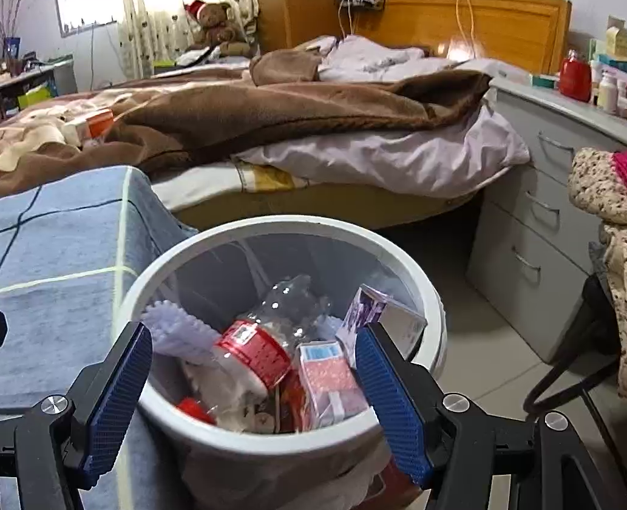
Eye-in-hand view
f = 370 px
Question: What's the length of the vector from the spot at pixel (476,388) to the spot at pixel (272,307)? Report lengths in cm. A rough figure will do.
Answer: 66 cm

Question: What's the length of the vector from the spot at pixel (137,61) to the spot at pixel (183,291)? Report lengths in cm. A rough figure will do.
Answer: 258 cm

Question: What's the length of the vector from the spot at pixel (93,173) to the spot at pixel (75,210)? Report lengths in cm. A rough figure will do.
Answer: 13 cm

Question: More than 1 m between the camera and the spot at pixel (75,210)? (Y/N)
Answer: N

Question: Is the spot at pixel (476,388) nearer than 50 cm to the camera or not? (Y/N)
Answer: N

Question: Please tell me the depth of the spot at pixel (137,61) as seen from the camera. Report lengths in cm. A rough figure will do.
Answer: 219 cm

